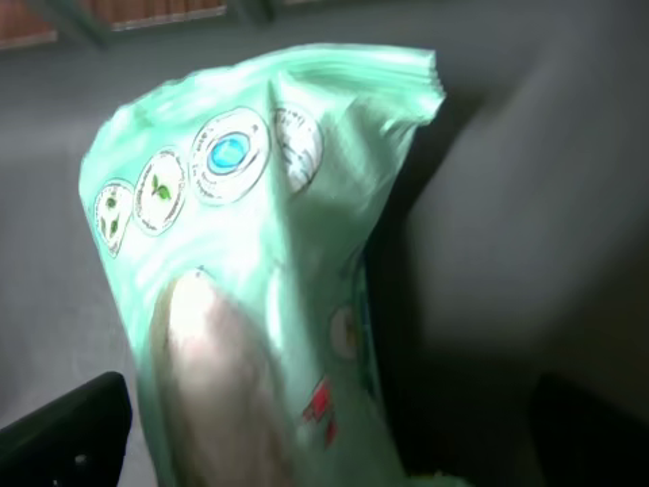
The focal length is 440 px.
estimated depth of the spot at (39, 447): 6.6cm
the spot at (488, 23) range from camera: 11.0cm
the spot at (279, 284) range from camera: 8.0cm
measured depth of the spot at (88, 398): 8.0cm
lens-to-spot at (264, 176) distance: 8.3cm
